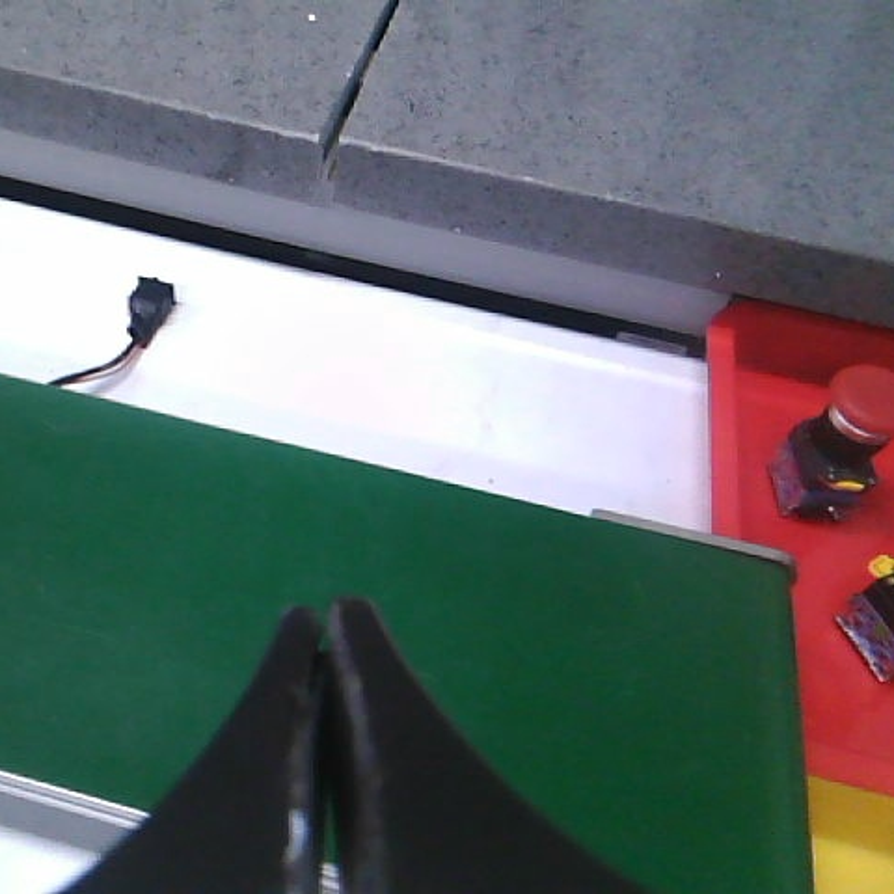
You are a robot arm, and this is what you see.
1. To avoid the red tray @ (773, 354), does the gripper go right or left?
left
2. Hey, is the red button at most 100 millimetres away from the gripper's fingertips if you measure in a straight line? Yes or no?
no
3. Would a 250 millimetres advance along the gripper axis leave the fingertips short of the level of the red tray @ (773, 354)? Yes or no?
yes
